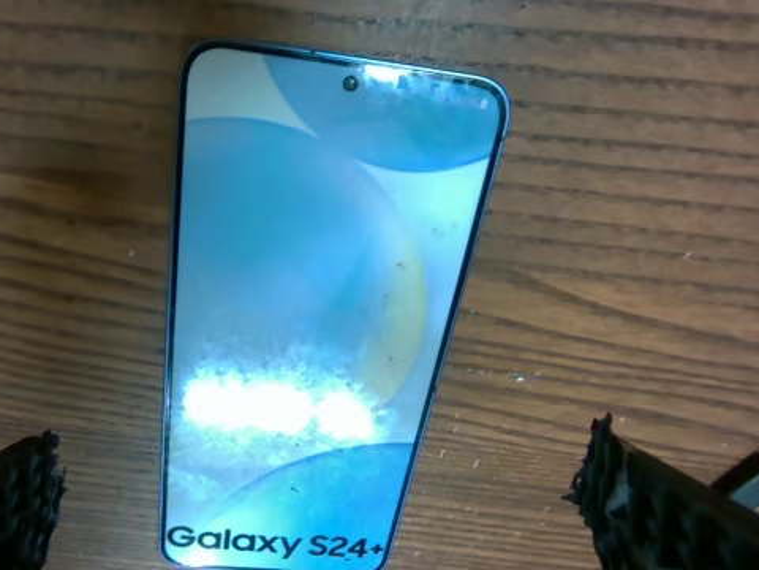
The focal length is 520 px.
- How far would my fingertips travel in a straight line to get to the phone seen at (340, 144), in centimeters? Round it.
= 7
